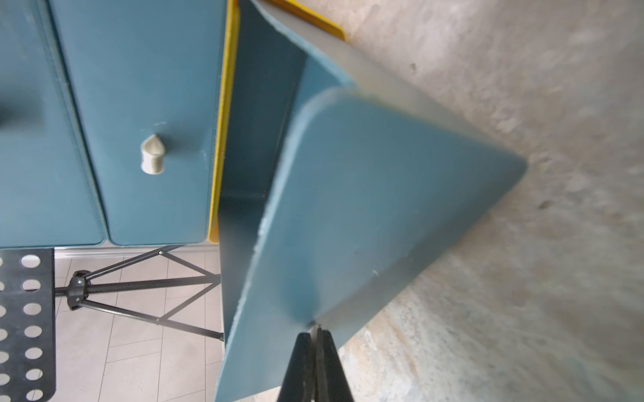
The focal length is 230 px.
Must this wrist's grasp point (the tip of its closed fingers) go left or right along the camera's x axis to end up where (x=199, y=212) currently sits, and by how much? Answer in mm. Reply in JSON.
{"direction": "left", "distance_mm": 98}

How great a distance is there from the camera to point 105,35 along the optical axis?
11.0cm

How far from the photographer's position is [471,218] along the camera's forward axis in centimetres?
8.3

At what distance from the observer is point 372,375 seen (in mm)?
129

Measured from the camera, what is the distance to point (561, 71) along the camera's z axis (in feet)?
0.21

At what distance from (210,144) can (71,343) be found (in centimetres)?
88.6

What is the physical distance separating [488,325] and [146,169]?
0.595ft

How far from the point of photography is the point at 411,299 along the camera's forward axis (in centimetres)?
10.8

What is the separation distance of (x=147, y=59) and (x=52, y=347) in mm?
617

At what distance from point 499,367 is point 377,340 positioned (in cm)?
5.9

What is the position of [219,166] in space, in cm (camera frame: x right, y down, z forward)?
(-7.2, -3.2, 17.3)

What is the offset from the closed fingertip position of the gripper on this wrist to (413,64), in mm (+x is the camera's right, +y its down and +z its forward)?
(48, -117, 13)

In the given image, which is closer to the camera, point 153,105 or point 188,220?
point 153,105

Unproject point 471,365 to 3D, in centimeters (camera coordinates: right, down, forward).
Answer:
(6.0, 5.4, 8.5)

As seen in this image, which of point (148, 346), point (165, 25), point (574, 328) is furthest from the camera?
point (148, 346)

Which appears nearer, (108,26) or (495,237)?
(495,237)

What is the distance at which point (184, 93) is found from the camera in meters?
0.14

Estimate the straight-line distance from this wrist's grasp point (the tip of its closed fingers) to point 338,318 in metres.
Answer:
0.02

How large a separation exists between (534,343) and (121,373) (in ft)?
3.08

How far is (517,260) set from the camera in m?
0.07

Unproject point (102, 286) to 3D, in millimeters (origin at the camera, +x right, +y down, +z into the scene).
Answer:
(-453, 150, 486)

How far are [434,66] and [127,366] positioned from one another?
3.128 ft

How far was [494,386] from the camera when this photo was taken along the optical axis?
0.08 meters

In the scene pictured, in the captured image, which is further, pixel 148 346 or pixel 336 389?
pixel 148 346

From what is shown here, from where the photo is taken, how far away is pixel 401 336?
112 millimetres

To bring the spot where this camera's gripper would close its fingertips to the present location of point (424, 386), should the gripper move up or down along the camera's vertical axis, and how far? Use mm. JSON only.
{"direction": "down", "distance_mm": 23}

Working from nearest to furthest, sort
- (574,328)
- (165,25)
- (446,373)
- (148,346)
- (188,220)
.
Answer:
(574,328)
(446,373)
(165,25)
(188,220)
(148,346)
